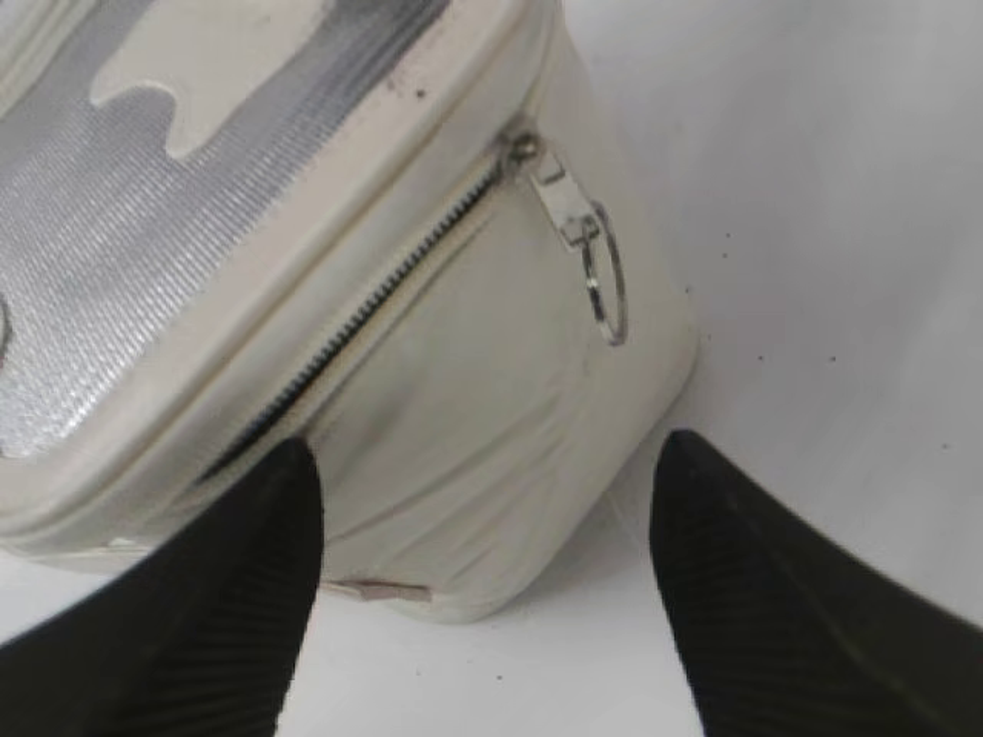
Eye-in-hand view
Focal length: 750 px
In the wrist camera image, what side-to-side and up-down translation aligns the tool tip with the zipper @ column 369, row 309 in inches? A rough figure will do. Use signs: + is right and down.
-1, -1

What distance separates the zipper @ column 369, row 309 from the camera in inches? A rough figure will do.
5

